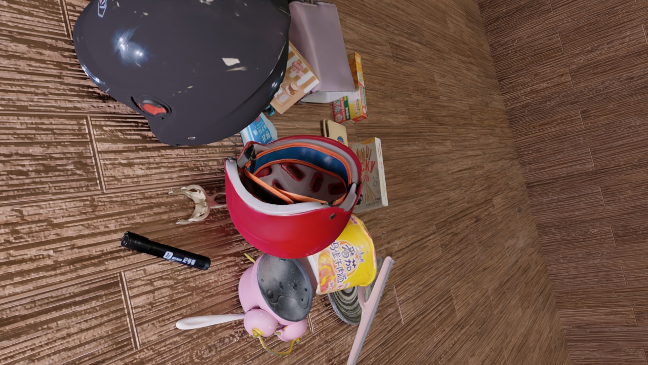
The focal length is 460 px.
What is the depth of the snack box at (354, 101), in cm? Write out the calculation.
Edges: (349, 54), (357, 121)
Real size ≈ 15.6 cm
Size in the image = √((357 - 349)² + (121 - 54)²) = 67 px
Distance from the camera = focal length · real size / size in the image = 460 · 15.6 / 67 = 107.1 cm
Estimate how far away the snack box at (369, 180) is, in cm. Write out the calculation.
Edges: (363, 140), (371, 209)
Real size ≈ 15.6 cm
Size in the image = √((371 - 363)² + (209 - 140)²) = 69 px
Distance from the camera = focal length · real size / size in the image = 460 · 15.6 / 69 = 104.0 cm
